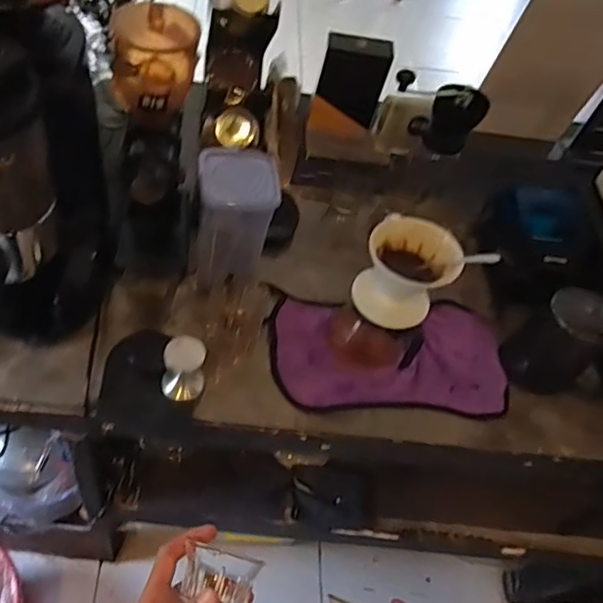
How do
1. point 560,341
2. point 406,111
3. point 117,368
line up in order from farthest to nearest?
point 406,111 > point 560,341 > point 117,368

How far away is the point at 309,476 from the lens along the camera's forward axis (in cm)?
117.1

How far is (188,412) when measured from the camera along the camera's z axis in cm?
75.3

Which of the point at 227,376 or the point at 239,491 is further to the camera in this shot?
the point at 239,491

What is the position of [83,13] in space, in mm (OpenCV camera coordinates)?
(-369, -475, 933)

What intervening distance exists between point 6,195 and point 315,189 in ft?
1.996

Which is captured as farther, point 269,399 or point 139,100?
point 269,399

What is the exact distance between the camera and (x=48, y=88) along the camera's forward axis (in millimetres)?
550

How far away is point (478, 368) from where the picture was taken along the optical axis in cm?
90.5

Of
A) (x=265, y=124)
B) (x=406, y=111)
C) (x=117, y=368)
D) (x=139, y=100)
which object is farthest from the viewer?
(x=406, y=111)

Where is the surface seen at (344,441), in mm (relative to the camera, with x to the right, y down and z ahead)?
(80, 300, 1194)

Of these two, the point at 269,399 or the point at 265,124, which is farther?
the point at 265,124

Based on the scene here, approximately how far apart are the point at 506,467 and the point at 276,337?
635mm

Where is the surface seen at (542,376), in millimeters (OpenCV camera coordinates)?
(316, 110, 841)

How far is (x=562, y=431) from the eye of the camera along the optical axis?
85.3 cm

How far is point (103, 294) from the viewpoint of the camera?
790 mm

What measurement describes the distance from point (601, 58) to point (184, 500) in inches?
45.32

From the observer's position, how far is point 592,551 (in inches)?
49.31

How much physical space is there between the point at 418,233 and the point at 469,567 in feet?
3.955

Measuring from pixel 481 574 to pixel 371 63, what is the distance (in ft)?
4.378

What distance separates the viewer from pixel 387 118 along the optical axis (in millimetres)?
1161

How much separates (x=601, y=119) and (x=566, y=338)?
2.019 feet

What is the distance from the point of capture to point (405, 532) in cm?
118.3
